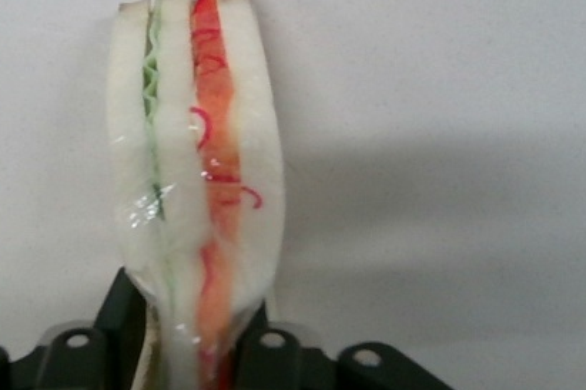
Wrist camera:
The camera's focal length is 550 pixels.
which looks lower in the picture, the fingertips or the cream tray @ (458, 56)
The fingertips.

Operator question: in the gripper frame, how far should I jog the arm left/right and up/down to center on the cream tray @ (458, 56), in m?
Right 0.098 m and up 0.068 m.

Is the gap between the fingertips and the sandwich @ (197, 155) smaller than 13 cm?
Yes.

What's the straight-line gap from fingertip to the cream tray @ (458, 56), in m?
0.133 m.

